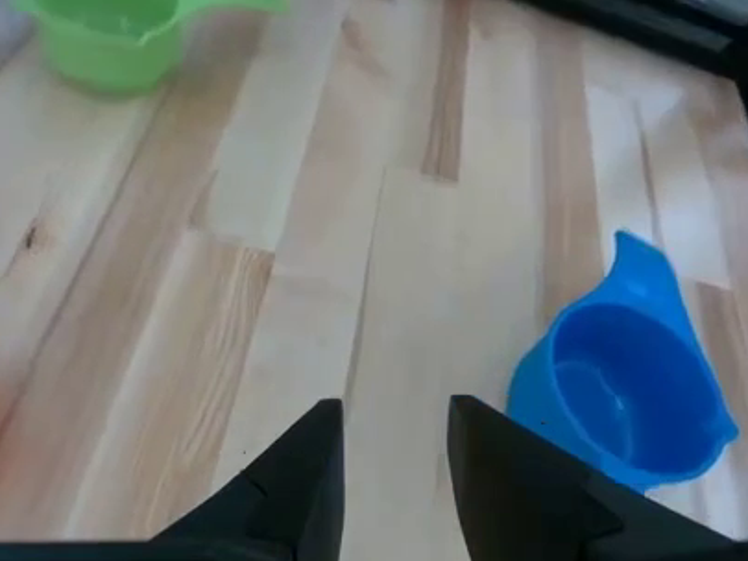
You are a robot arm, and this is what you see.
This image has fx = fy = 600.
### Is 'go left' good advice for getting the gripper to the green cup, judging by the camera view?
yes

### Swinging the camera right or left: which one points it more at the green cup?
left

